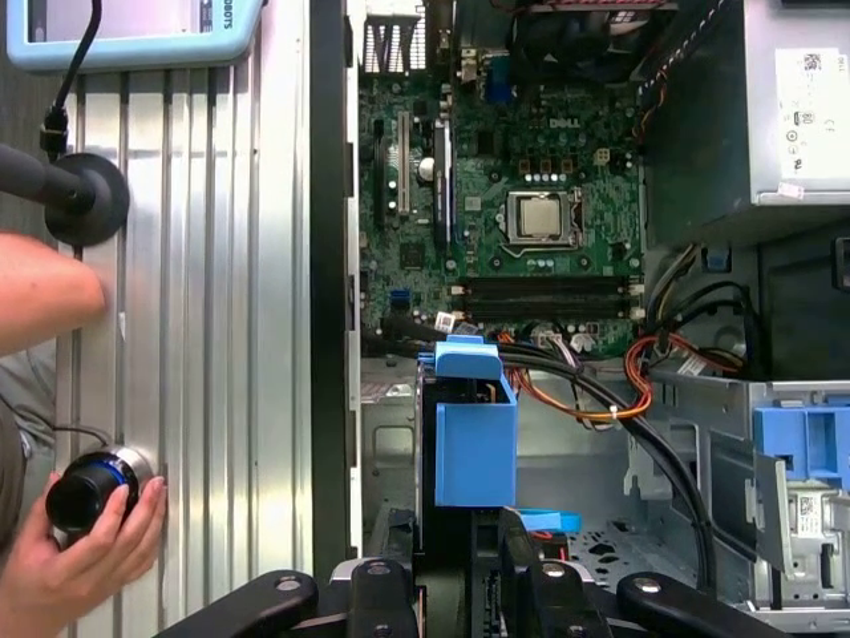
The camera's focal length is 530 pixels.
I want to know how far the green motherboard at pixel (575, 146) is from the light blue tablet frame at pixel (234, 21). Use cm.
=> 30.4
